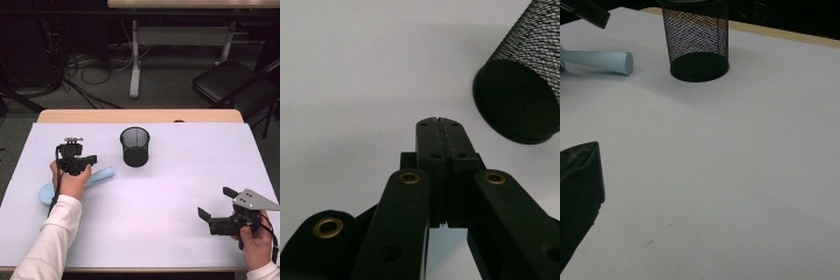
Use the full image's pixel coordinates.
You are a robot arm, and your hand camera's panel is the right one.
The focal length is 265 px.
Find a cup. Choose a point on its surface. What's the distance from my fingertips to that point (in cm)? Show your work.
Where the fingertips would meet: pixel (726, 149), depth ≈ 11.2 cm
Cup: pixel (695, 34), depth ≈ 30.3 cm
Ahead = object depth − fingertip depth = 30.3 − 11.2 = 19.1 cm
Right of the fingertips ≈ -2.1 cm
Down from the fingertips ≈ -12.1 cm
Straight-line distance = √(ahead² + right² + down²) = √(19.1² + (-2.1)² + (-12.1)²) = 22.7 cm
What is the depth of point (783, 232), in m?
0.179
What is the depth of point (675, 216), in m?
0.193
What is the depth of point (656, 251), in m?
0.173
